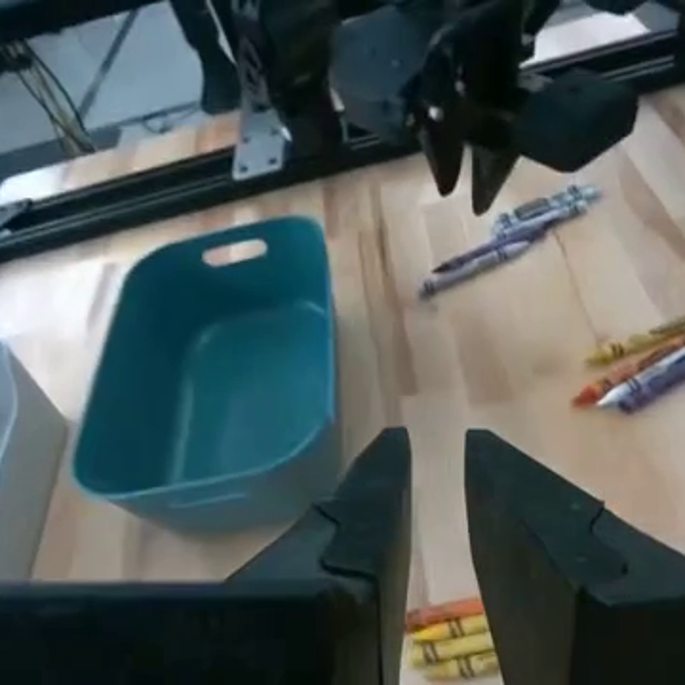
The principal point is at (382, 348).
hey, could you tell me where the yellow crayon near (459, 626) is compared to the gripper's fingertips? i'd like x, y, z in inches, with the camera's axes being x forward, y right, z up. (7.5, 1.1, -4.6)
